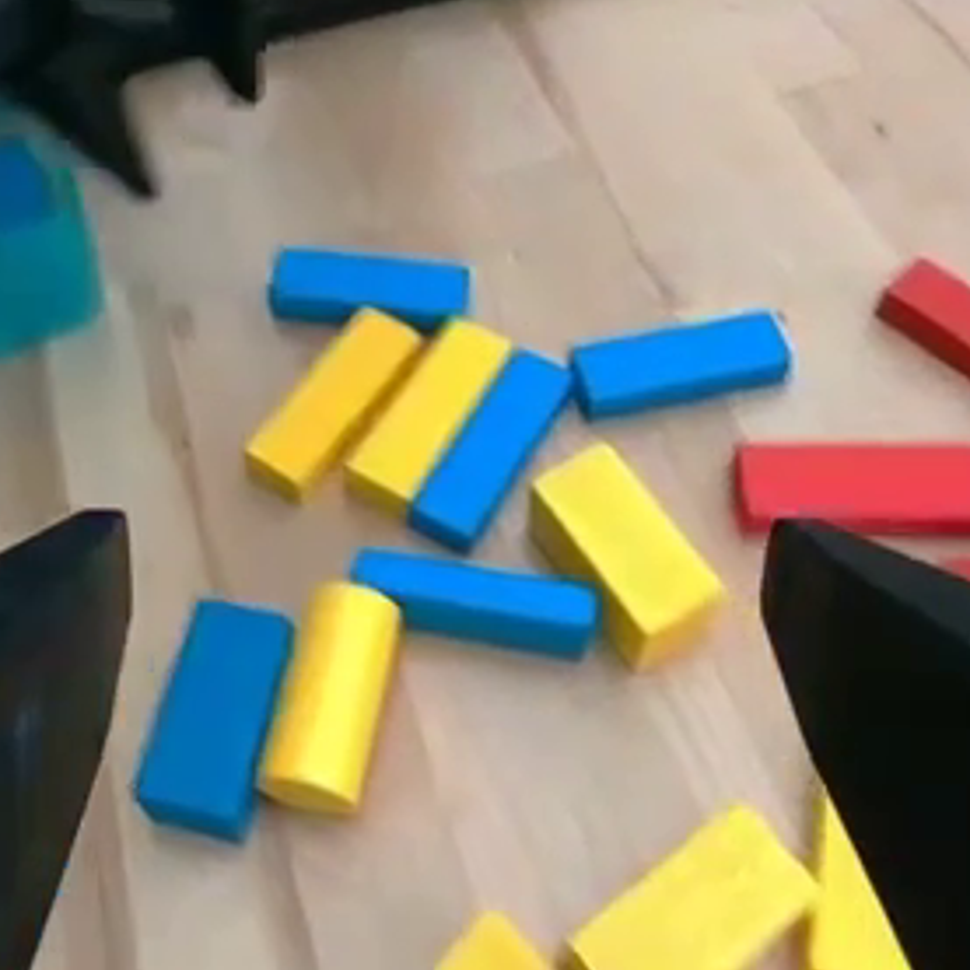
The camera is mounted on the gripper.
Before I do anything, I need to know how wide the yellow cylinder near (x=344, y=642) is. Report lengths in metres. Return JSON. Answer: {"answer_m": 0.028}
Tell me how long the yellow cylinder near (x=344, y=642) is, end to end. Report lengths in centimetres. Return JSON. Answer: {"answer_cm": 6.5}
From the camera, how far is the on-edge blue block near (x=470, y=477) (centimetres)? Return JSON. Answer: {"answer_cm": 38.3}
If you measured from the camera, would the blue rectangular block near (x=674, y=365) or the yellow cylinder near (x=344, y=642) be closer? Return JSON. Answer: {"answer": "yellow cylinder"}
